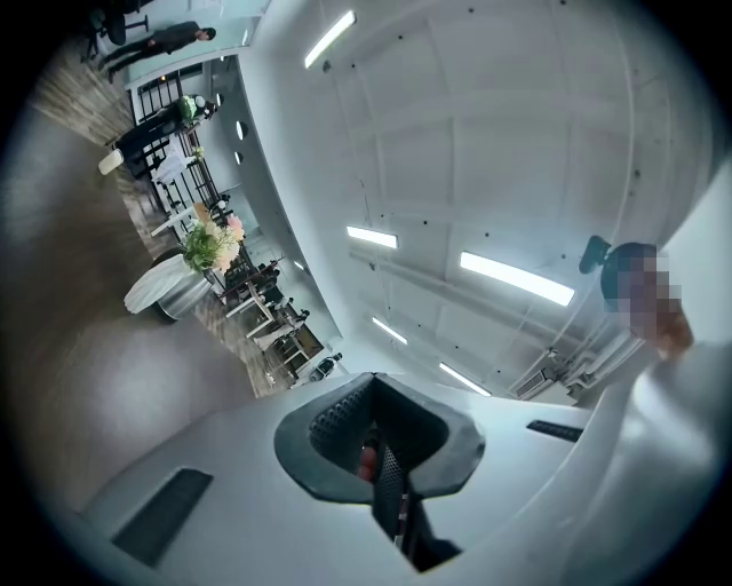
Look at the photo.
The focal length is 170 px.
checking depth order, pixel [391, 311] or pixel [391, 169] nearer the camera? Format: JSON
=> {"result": "pixel [391, 169]"}
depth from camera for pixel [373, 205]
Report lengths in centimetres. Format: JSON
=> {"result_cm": 331}
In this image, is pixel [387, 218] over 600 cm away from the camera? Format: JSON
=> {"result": false}
